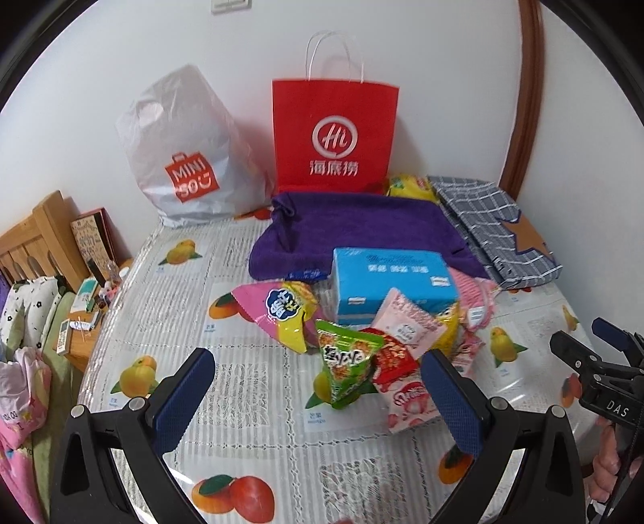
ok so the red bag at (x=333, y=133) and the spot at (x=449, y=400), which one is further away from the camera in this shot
The red bag at (x=333, y=133).
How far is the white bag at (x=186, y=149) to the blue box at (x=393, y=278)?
38.5 cm.
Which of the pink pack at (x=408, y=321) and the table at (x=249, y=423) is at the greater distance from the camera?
The pink pack.
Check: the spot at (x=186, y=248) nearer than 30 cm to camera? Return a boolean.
False
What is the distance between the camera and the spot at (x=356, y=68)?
39.0 cm.
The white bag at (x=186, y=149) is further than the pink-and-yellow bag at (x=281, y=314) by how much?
8.6 cm.
